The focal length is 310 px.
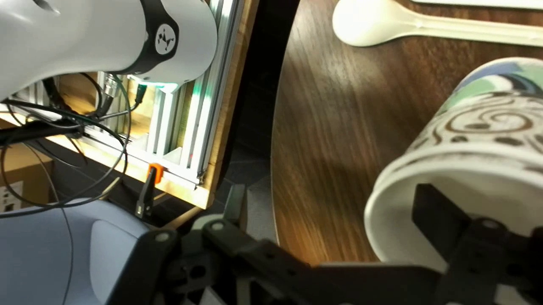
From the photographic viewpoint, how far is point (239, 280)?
0.313 feet

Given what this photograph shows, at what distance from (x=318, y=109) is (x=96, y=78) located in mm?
490

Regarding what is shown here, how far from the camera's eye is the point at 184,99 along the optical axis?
519mm

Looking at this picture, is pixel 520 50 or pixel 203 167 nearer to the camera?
pixel 520 50

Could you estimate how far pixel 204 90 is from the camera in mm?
495

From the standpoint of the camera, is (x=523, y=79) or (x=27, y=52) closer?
(x=523, y=79)

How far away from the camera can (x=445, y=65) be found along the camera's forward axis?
0.710 ft

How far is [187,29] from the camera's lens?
404 mm

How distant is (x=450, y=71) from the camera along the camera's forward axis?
21.7 centimetres

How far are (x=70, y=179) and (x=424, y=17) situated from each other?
1.911m

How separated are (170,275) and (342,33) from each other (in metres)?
0.197

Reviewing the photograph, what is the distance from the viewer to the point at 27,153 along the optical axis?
1.635 m

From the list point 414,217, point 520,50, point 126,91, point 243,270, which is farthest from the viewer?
point 126,91

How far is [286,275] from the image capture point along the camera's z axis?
8.3 centimetres

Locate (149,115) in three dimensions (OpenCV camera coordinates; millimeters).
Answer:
(-223, -70, 559)

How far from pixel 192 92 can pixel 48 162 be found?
5.264 feet

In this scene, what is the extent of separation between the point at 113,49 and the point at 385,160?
294 millimetres

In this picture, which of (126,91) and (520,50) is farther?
(126,91)

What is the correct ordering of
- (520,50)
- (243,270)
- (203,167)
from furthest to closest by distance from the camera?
1. (203,167)
2. (520,50)
3. (243,270)

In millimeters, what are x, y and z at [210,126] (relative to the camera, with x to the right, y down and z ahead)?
(-108, -50, 531)

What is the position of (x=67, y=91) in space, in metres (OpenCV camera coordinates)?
(-0.401, -0.123, 0.606)

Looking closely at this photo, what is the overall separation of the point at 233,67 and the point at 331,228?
0.320m

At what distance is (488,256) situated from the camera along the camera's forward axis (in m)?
0.091
